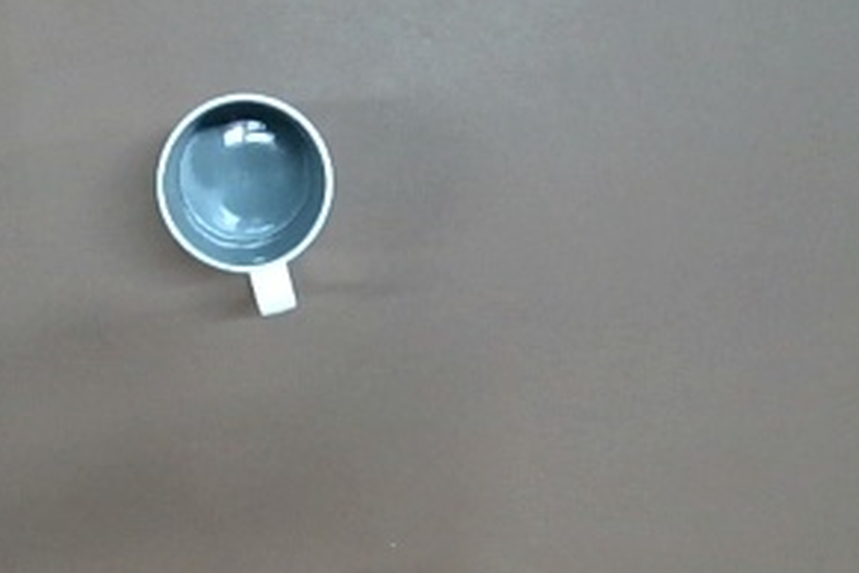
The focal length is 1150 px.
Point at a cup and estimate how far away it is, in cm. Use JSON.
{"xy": [243, 181], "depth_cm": 60.6}
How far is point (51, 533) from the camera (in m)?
0.66
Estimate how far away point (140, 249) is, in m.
0.63
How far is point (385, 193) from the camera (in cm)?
62.6
